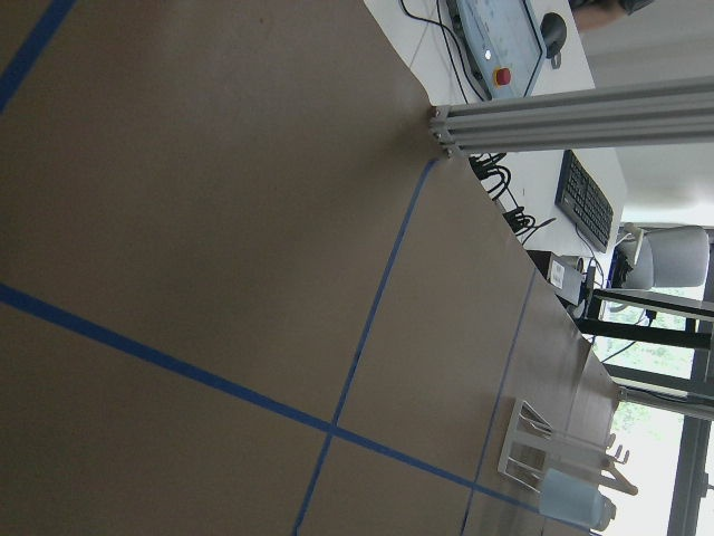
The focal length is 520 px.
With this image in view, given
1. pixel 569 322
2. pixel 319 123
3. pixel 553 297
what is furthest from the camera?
pixel 569 322

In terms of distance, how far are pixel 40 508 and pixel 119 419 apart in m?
0.07

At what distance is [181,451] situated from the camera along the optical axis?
1.383 feet

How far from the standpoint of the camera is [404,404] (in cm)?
66.5

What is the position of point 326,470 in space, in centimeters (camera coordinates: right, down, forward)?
(-3.4, 21.6, 56.0)

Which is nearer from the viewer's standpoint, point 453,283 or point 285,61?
point 285,61

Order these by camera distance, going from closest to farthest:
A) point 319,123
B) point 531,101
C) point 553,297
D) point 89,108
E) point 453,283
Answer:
1. point 89,108
2. point 319,123
3. point 531,101
4. point 453,283
5. point 553,297

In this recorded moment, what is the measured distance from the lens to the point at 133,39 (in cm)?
36.0

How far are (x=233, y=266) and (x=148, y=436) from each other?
0.15 m

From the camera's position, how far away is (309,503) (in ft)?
1.79

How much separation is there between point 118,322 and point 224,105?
7.45 inches

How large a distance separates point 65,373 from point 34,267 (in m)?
0.07

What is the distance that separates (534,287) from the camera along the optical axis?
3.161ft

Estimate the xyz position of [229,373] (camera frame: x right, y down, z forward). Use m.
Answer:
(-0.111, 0.089, 0.451)

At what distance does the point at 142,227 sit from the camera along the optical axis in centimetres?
37.9

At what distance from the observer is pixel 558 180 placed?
1278 millimetres

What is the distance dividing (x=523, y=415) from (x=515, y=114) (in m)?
0.61

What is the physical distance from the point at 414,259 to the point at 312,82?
256 millimetres

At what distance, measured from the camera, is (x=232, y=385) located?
45.5cm

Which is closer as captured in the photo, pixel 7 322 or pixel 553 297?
pixel 7 322

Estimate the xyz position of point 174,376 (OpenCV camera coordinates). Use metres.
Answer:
(-0.145, 0.084, 0.411)

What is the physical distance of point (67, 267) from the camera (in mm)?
343

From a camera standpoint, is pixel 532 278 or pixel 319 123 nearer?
pixel 319 123
